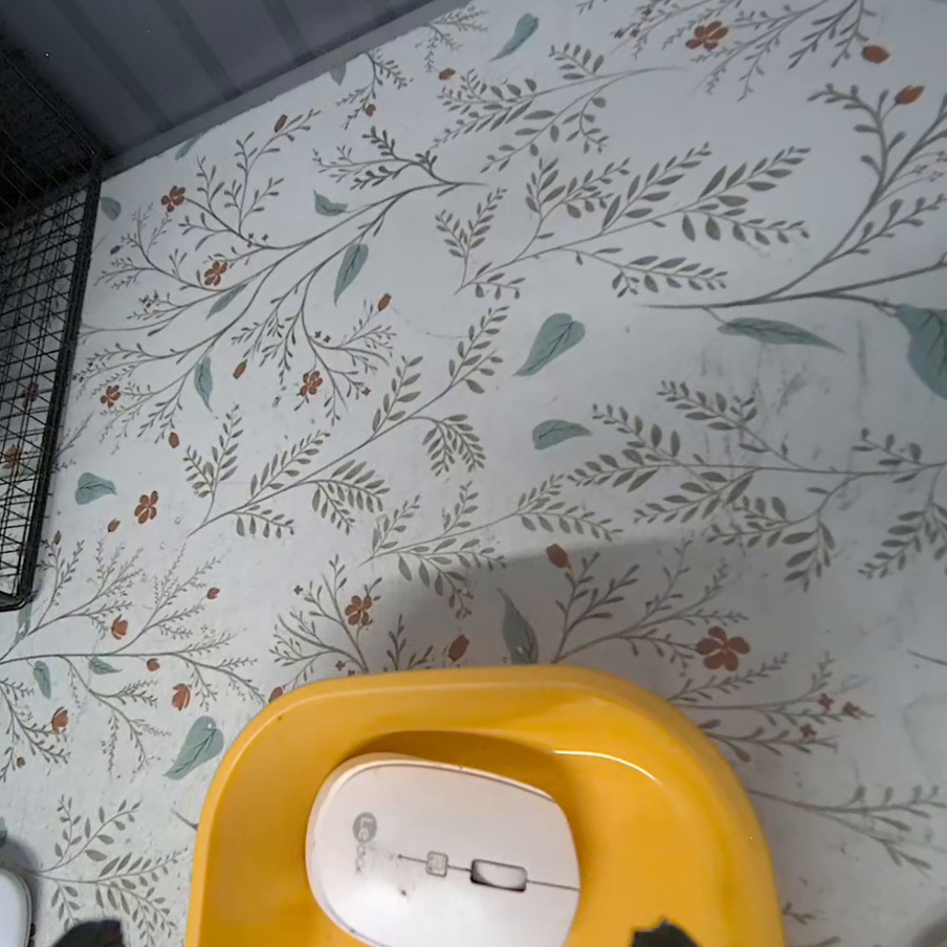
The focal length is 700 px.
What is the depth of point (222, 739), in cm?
31.2
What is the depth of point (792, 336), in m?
0.253
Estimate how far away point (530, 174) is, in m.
0.322
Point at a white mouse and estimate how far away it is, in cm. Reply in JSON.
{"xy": [443, 862], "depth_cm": 22.4}
